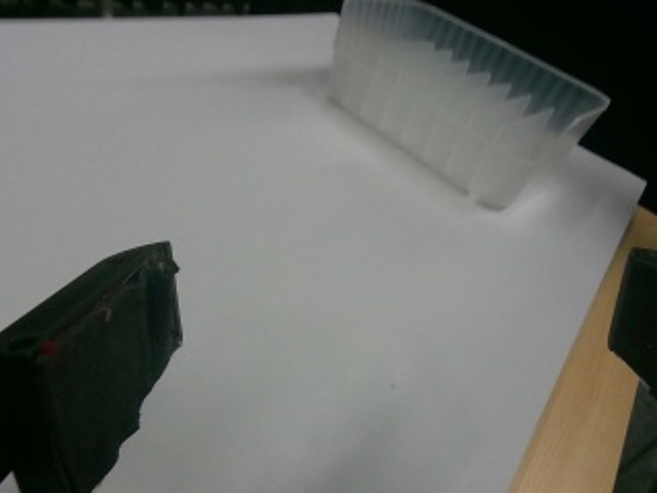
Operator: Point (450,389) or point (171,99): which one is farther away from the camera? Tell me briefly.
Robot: Probably point (171,99).
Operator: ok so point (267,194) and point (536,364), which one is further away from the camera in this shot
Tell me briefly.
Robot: I think point (267,194).
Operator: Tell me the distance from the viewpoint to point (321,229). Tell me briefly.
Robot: It's roughly 28.8 centimeters from the lens.
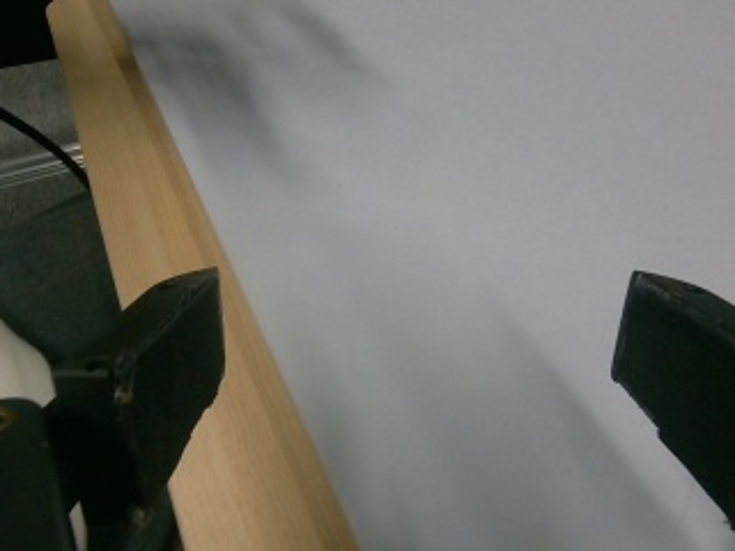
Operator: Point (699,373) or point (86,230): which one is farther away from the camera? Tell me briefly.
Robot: Probably point (86,230).
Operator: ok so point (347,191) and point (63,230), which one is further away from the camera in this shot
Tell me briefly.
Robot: I think point (63,230).
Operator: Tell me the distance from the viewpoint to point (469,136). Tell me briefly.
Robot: It's roughly 28.8 centimeters from the lens.
